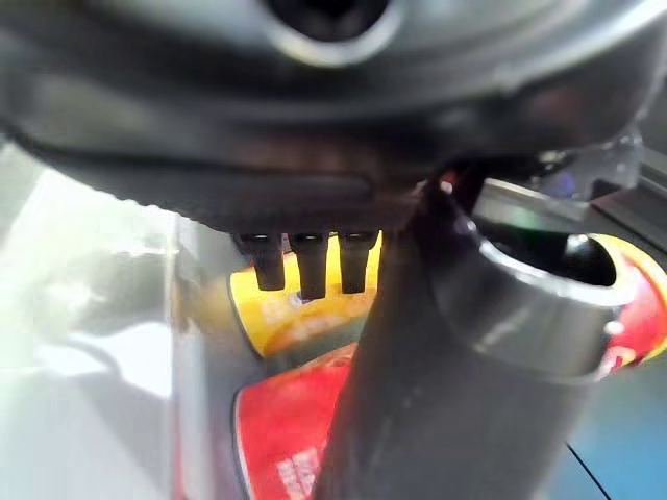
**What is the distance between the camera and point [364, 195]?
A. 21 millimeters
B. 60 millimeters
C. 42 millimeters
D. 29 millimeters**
B.

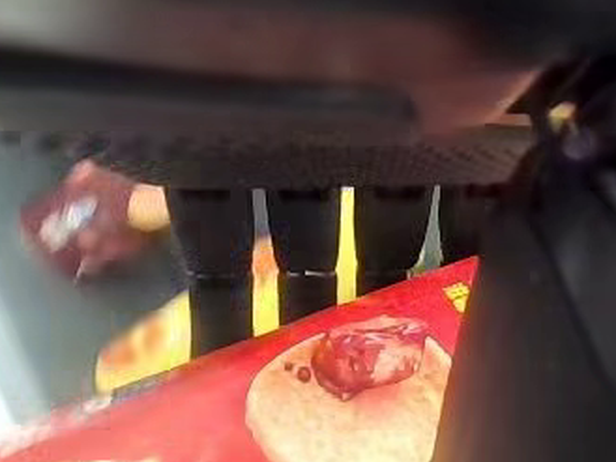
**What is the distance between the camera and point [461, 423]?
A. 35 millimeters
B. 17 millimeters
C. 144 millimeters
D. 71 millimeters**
D.

